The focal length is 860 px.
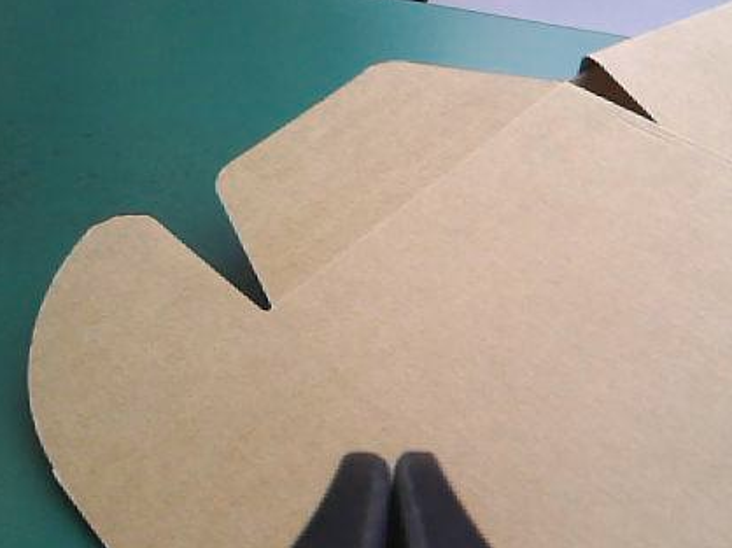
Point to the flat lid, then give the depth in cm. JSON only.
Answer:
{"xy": [573, 361], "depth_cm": 30.9}

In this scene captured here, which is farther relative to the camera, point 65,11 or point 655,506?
point 65,11

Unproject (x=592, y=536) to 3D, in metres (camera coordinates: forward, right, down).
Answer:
(0.267, 0.070, 0.082)

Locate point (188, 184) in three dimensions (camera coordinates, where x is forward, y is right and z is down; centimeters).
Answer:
(48.6, -9.9, -5.0)

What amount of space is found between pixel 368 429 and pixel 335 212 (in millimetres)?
117

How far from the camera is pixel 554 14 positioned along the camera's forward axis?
2.138 metres

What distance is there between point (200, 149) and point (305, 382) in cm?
23.6

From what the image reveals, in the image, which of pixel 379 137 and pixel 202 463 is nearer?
pixel 202 463

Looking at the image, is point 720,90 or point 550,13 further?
point 550,13

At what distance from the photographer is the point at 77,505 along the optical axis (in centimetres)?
31.2

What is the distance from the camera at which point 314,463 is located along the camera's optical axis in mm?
302

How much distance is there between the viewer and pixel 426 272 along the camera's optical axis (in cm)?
34.9

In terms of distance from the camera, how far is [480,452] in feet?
0.958

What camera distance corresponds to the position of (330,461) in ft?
0.990

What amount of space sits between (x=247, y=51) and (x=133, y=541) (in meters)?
0.413

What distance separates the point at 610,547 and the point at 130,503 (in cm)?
16.6

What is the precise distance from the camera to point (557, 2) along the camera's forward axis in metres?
2.199

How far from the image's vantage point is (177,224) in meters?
0.456
